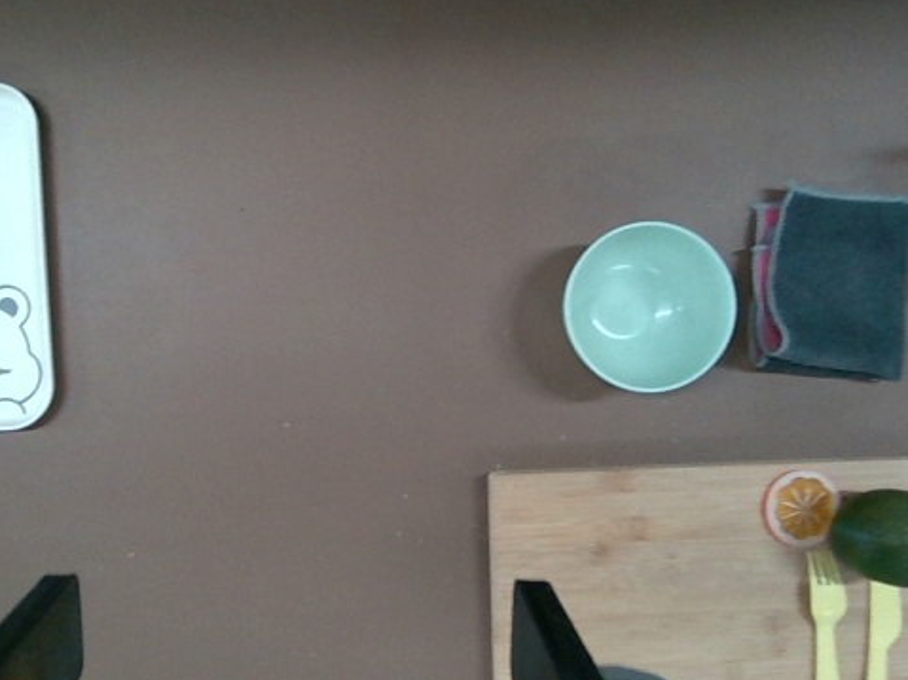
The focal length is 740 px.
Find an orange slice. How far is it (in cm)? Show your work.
Pixel: (799, 508)
Opposite edges: (786, 542), (812, 471)
Size in pixels = sqrt((812 - 786)^2 + (542 - 471)^2) = 76 px
Real size: about 5.7 cm
Depth = focal length * real size / size in pixels = 740 * 5.7 / 76 = 55.5 cm
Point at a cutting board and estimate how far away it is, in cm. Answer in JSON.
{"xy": [677, 588], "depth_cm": 55.0}
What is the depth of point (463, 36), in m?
0.565
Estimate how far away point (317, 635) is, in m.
0.567
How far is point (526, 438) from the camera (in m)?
0.565
